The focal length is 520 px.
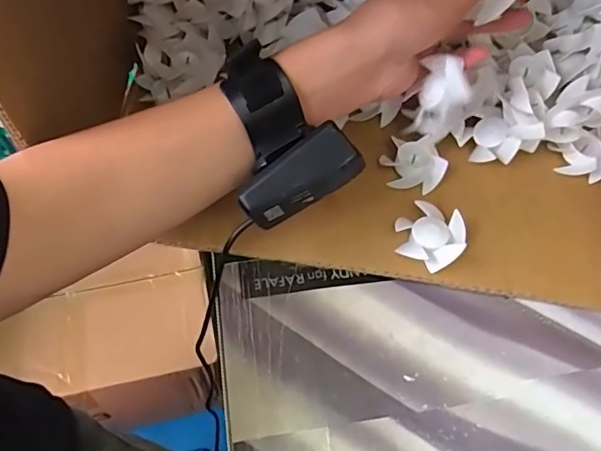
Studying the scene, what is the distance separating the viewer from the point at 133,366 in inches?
29.79

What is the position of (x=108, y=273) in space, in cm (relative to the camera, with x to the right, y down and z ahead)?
(-30.3, 7.5, 81.9)

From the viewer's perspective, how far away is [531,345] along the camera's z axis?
331 millimetres

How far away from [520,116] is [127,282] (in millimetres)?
649

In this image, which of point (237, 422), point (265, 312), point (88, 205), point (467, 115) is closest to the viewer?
point (88, 205)

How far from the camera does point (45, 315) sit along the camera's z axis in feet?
2.57

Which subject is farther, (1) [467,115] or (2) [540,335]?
(1) [467,115]

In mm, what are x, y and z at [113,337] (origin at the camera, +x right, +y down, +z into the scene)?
(-279, 167, 779)

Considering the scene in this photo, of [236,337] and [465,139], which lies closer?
[236,337]

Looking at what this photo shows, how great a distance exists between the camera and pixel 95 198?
0.892ft

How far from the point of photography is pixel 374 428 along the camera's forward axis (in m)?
0.30

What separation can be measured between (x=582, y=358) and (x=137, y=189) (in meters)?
0.29

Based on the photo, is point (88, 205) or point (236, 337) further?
point (236, 337)

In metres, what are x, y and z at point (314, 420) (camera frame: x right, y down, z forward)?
(0.008, 0.112, 0.299)

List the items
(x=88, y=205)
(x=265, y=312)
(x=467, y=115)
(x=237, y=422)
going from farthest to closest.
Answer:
1. (x=467, y=115)
2. (x=265, y=312)
3. (x=237, y=422)
4. (x=88, y=205)

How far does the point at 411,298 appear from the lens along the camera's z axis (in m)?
0.34

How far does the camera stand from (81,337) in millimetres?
775

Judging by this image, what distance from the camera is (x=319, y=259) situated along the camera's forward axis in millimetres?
349

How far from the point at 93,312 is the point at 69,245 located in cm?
57.4

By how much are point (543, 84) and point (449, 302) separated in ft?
0.57

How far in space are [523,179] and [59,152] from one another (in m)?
0.32

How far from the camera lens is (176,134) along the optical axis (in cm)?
28.4

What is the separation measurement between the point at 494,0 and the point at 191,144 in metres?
0.21
